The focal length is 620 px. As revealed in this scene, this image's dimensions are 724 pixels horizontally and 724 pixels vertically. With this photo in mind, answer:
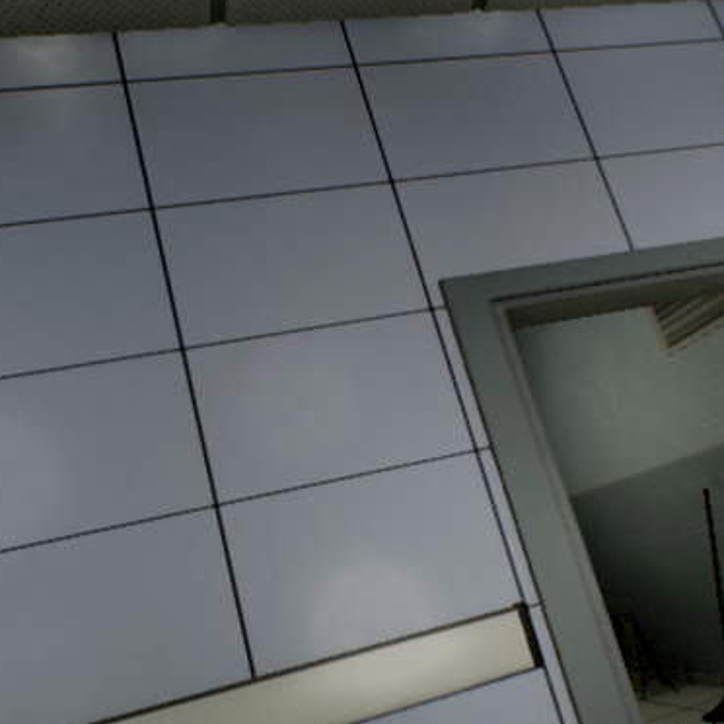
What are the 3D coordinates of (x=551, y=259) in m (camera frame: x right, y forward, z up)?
(0.65, 2.31, 0.33)

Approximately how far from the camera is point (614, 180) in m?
2.52

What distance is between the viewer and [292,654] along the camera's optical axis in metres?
1.58

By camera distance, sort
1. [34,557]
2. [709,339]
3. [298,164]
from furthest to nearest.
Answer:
1. [709,339]
2. [298,164]
3. [34,557]

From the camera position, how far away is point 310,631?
1.62 metres

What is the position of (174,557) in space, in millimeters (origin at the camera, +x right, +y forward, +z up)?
(-519, 1614, -541)

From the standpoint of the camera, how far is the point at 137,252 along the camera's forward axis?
77.0 inches

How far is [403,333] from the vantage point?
2.06 metres

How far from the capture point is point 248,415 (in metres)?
1.83

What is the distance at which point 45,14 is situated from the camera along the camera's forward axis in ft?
6.98

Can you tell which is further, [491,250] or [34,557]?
[491,250]

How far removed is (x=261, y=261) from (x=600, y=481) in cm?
427

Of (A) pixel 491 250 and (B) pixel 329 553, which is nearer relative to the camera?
(B) pixel 329 553

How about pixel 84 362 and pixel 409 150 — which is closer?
pixel 84 362

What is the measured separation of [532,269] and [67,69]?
1683 millimetres

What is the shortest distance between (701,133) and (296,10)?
162 centimetres

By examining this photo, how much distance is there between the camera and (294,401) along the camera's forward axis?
188 centimetres

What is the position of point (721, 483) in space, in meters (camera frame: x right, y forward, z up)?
(2.34, 4.22, -0.83)

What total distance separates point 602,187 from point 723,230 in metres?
0.49

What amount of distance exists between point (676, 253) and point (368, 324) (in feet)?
3.86

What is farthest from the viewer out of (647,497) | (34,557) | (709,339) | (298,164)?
(647,497)

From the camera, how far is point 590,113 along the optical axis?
262 cm

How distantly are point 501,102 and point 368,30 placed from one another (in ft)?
1.82
